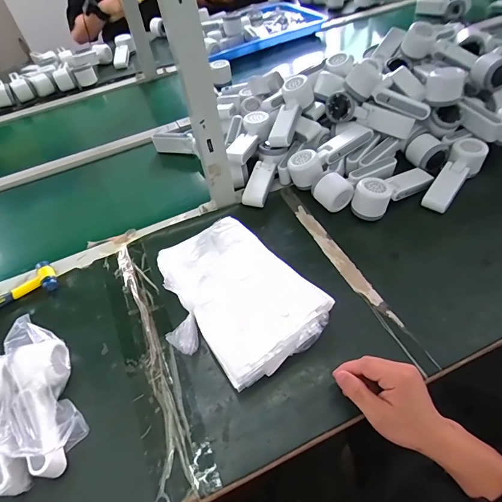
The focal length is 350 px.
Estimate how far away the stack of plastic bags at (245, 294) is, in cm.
50.6
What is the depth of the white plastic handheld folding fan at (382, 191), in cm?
62.7
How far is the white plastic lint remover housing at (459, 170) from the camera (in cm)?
62.5
